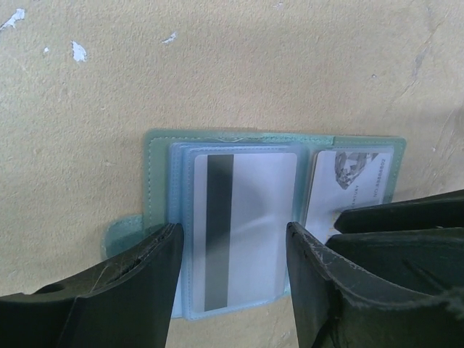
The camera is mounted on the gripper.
| end effector to the white VIP card seen at (350,170) axial (millimetres) | 48 |
| end effector to the card holder seen at (235,183) axial (millimetres) | 23 |
| the white VIP card seen at (350,170) side relative to gripper (left/right) | right |
